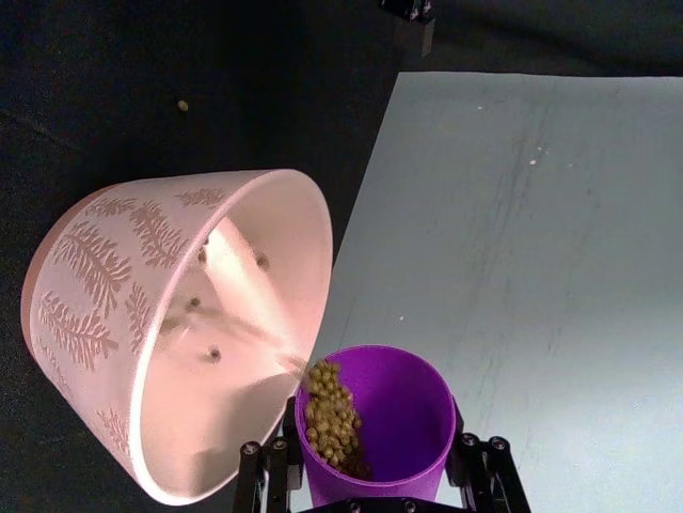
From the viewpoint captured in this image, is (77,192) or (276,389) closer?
(77,192)

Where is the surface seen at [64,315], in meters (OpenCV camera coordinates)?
(-0.089, 0.019, 0.135)

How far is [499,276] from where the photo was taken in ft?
2.31

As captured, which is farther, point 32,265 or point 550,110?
point 550,110

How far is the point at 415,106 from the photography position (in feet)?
2.66

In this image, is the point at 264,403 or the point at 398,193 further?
the point at 398,193

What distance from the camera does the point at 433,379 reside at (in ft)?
0.49

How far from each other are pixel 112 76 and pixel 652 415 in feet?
2.50

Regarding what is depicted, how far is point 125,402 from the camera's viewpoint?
0.12 m

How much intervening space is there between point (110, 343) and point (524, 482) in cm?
69.5

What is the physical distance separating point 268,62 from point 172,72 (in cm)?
8.3

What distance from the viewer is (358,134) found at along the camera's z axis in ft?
1.39

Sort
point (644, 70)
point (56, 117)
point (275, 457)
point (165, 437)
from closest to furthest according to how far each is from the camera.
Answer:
point (275, 457)
point (56, 117)
point (165, 437)
point (644, 70)

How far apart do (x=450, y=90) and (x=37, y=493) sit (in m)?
0.82

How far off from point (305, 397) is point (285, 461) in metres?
0.03

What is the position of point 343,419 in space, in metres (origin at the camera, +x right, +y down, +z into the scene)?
(0.001, 0.061, 0.156)

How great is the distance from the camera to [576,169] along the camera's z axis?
70.7 centimetres

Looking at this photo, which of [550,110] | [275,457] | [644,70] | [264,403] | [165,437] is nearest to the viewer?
[275,457]

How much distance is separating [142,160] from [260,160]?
10.1 centimetres

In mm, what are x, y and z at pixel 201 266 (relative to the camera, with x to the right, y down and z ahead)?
(-76, 5, 228)

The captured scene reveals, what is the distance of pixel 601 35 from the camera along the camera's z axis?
64.4 centimetres

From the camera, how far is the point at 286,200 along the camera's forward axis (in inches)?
7.47

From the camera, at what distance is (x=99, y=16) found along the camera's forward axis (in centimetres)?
15.7
